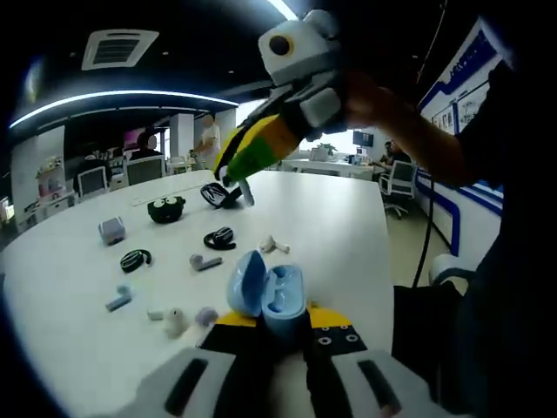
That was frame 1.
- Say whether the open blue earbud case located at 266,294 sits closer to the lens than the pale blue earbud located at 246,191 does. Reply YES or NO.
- YES
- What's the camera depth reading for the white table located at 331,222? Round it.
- 29 centimetres
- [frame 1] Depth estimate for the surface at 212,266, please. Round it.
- 17 centimetres
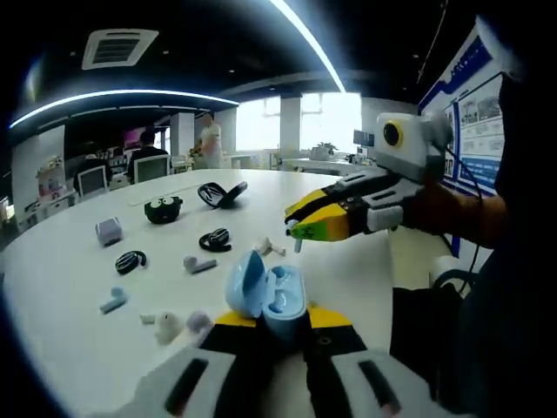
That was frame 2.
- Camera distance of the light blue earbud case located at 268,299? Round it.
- 9 centimetres
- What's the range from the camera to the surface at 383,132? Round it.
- 15 centimetres
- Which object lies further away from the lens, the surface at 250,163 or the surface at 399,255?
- the surface at 250,163
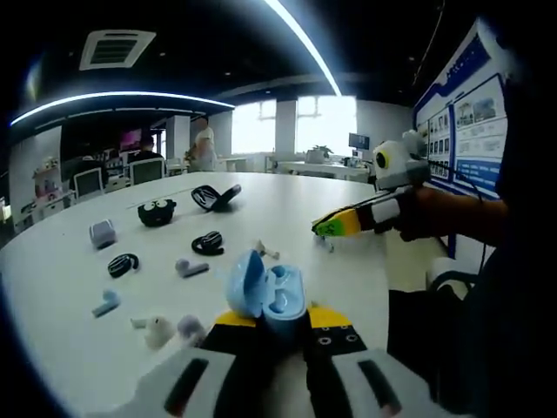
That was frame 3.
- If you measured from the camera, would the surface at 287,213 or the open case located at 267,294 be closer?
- the open case located at 267,294
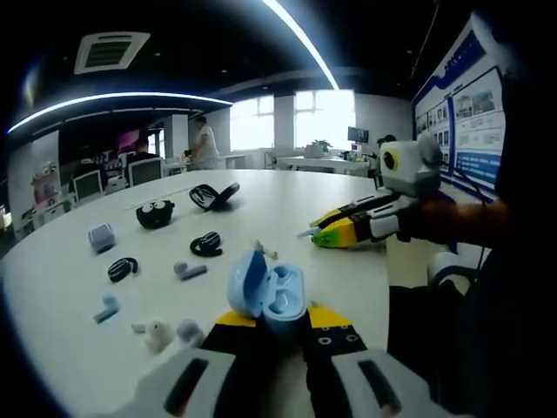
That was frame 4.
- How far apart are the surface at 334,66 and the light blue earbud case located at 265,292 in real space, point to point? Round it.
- 419 centimetres
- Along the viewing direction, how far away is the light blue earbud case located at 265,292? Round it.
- 9 centimetres
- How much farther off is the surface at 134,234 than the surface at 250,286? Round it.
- 15 centimetres
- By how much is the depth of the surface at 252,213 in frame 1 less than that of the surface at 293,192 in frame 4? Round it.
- 14 centimetres
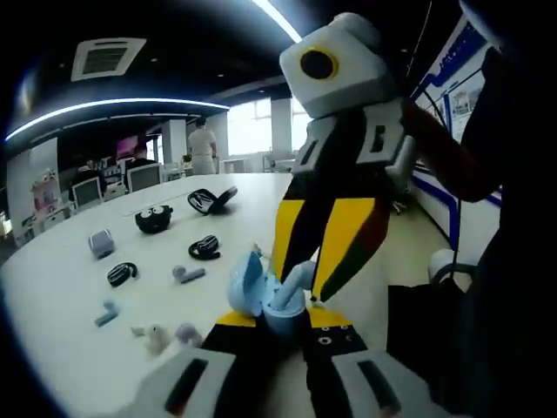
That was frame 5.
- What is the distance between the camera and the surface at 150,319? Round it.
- 10 centimetres
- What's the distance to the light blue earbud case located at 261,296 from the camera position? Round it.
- 9 centimetres
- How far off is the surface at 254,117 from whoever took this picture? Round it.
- 474 centimetres
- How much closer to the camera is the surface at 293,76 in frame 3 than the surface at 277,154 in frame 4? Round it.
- 146 centimetres
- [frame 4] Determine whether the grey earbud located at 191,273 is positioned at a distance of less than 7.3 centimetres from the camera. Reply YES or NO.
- NO
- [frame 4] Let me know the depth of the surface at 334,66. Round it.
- 266 centimetres
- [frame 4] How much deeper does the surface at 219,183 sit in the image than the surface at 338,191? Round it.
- 13 centimetres
